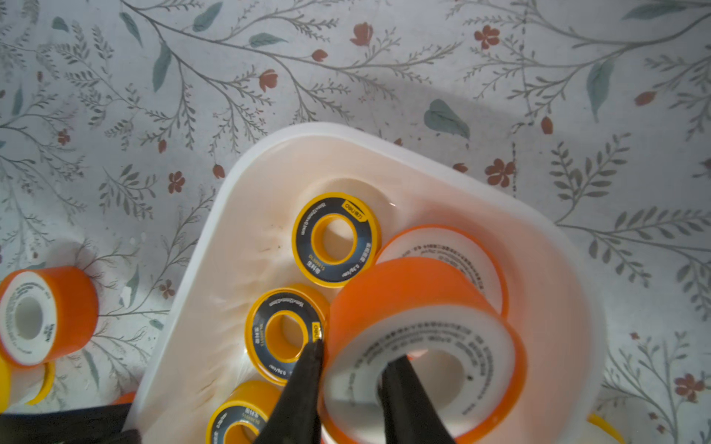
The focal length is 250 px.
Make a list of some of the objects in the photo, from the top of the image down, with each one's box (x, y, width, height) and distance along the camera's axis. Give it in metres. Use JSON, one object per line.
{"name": "yellow tape roll", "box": [292, 192, 89, 96], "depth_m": 0.155}
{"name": "yellow tape roll", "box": [245, 284, 84, 102], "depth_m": 0.156}
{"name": "yellow tape roll", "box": [206, 381, 75, 63], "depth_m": 0.160}

